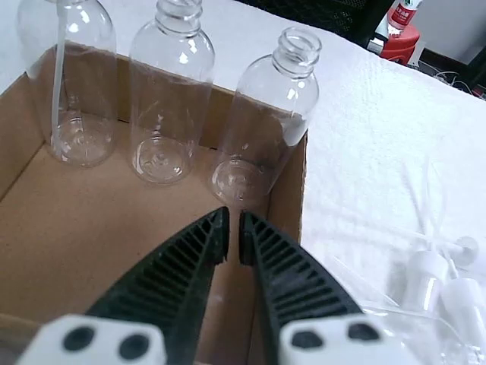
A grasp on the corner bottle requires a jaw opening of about 44 mm.
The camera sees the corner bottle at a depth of 177 mm.
